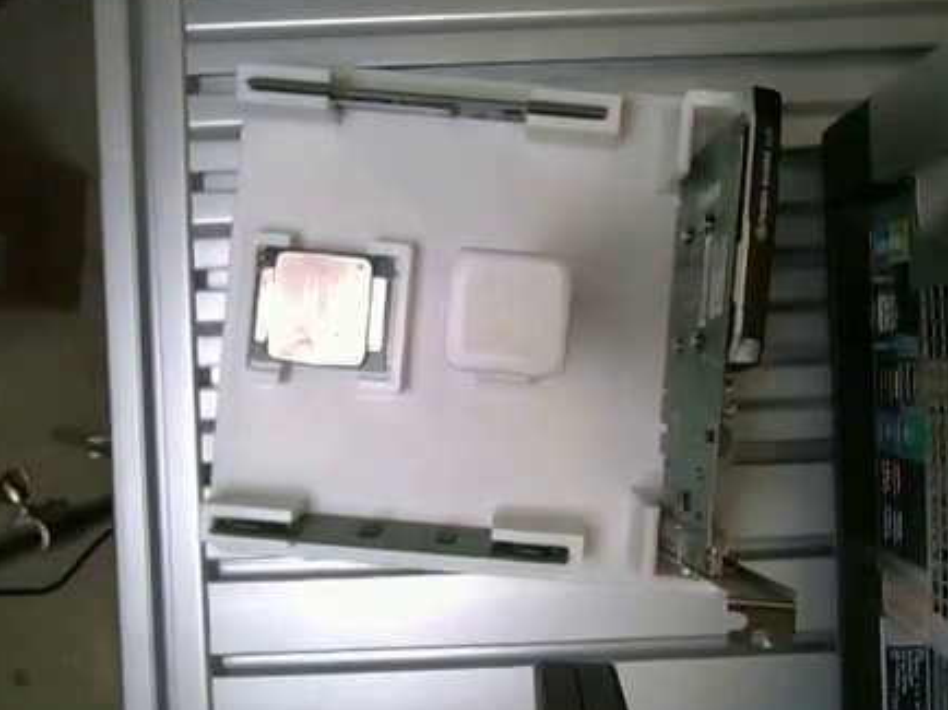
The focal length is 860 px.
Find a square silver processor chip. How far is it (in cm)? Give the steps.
Position in the image: (311, 293)
Edge pixels: (310, 362), (319, 251)
Size in pixels = √((319 − 310)² + (362 − 251)²) = 111 px
Real size ≈ 4.3 cm
Distance = focal length × real size ÷ size in pixels = 860 × 4.3 ÷ 111 = 33.3 cm
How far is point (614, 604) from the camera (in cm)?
35.1
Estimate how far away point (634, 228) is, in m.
0.343
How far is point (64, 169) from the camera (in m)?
1.172
